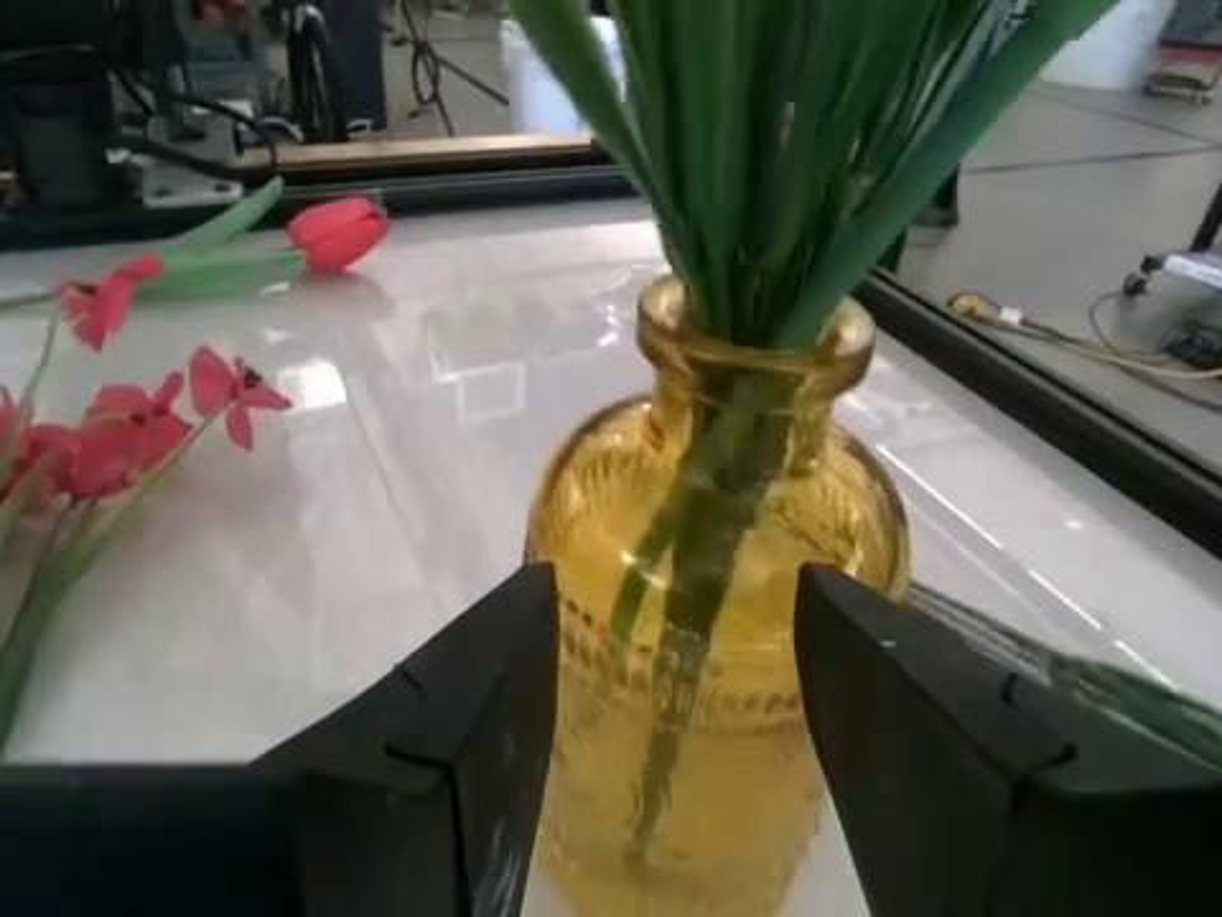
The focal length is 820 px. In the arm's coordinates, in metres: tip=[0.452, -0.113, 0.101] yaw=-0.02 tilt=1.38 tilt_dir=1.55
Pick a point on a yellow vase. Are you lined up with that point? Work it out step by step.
Yellow vase: at (711, 640)
Going straight down, the gripper lands at: (668, 693)
Error right in the picture ≈ 0.006 m
Error up in the picture ≈ 0.003 m
Picture right, in the arm's axes = (cos(yaw), sin(yaw)) = (cos(-0.02), sin(-0.02)) = (1.000, -0.020)
Picture up, in the arm's axes = (-sin(yaw), cos(yaw)) = (0.020, 1.000)
Move = error right * picture right + error up * picture up = 0.006 * (1.000, -0.020) + 0.003 * (0.020, 1.000) = (0.006, 0.003) m
Goal = tip + move = (0.452, -0.113) + (0.006, 0.003) = (0.458, -0.110) m
Distance to move = sqrt(0.006^2 + 0.003^2) = 0.007 m
Lined up (within 0.02 m)? 0.007 < 0.02, so yes
